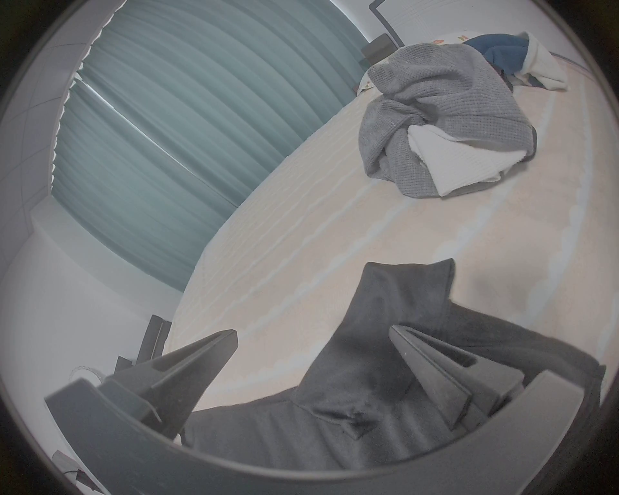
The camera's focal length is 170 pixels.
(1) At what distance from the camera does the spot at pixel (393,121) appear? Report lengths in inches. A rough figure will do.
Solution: 6 inches
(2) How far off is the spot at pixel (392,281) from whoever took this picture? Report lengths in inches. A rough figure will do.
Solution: 5 inches
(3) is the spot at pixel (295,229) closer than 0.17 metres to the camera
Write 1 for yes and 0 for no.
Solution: 0
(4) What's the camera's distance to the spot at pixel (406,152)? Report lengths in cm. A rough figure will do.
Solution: 16 centimetres
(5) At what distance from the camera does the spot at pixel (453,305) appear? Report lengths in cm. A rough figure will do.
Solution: 9 centimetres
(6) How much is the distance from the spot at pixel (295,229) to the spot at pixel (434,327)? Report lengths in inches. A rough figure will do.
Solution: 10 inches
